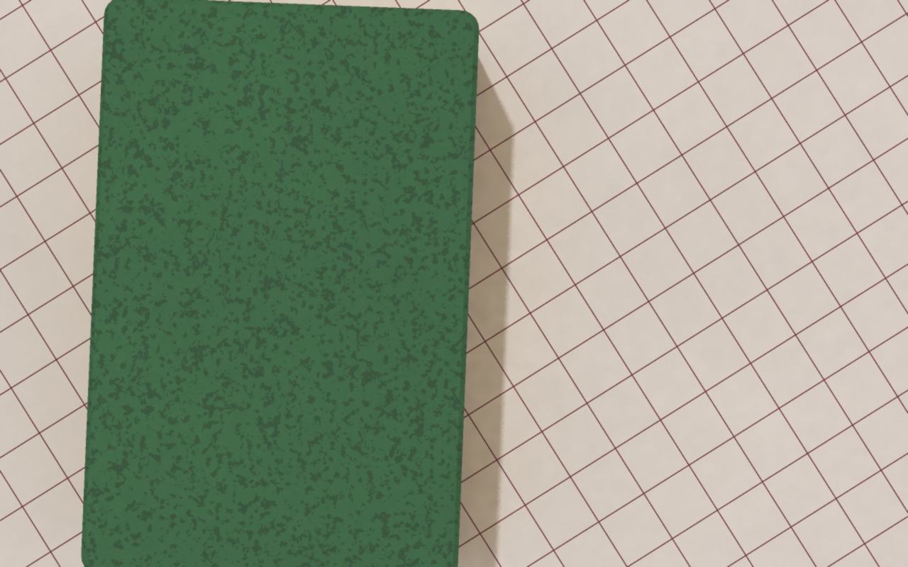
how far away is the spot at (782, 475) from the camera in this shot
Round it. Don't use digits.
Thirty-nine centimetres
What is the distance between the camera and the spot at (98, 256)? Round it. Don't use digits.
Thirty-five centimetres
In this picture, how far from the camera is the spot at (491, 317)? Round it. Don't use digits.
Thirty-nine centimetres
